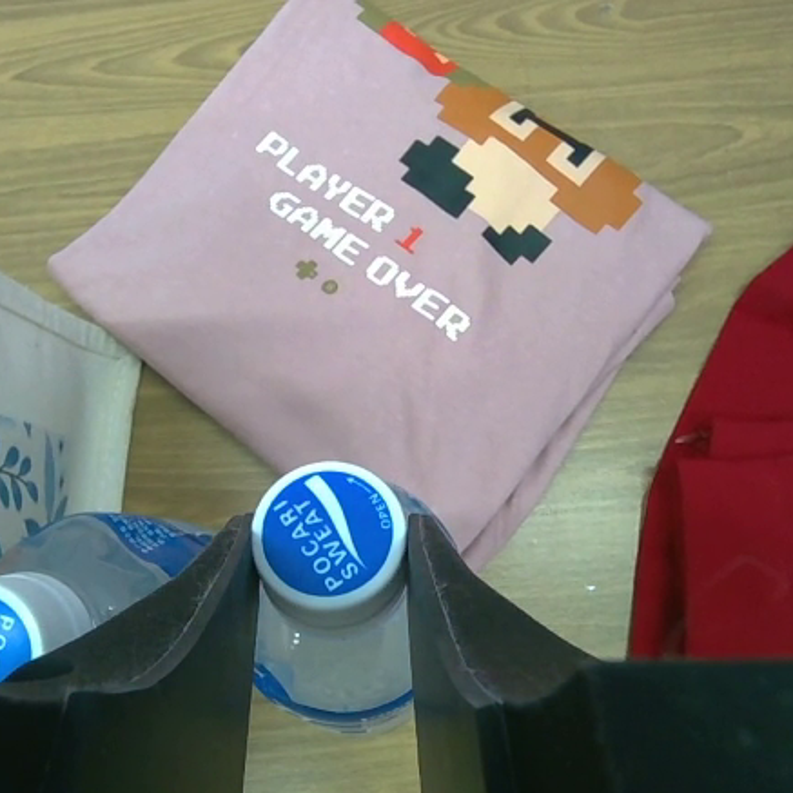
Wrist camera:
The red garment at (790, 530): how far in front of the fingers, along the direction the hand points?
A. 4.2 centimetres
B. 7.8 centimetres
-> B. 7.8 centimetres
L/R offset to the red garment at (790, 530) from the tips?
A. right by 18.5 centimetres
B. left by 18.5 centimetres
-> A. right by 18.5 centimetres
